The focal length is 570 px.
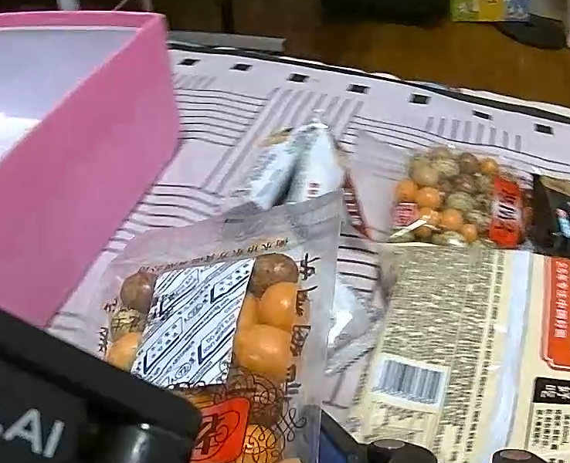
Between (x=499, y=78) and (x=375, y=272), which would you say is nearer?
(x=375, y=272)

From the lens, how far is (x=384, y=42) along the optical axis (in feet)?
4.832

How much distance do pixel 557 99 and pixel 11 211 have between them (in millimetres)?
1386

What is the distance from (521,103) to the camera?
507 millimetres

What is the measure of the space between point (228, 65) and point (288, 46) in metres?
0.975

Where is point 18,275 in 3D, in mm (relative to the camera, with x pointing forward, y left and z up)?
(277, 138, -22)

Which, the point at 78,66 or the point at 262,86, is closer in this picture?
the point at 78,66

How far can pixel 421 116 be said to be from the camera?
460 mm

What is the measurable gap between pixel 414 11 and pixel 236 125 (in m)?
1.259

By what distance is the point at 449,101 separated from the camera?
481 millimetres

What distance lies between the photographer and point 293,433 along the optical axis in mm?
122

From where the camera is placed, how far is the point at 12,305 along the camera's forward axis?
27.8cm

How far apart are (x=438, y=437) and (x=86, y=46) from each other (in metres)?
0.359

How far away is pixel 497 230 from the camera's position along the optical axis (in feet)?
1.090

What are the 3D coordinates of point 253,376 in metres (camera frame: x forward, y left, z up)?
(0.129, 0.007, -0.033)

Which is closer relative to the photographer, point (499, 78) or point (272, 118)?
point (272, 118)

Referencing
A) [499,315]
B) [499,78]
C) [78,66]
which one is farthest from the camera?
[499,78]

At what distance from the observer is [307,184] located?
343mm

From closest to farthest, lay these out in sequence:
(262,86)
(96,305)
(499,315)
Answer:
(499,315) < (96,305) < (262,86)

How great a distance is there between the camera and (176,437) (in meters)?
0.062

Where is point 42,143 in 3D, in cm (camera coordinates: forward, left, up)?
(27.4, 12.2, 4.7)

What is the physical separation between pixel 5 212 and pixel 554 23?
1758 mm

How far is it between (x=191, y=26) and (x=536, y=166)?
123.3 cm
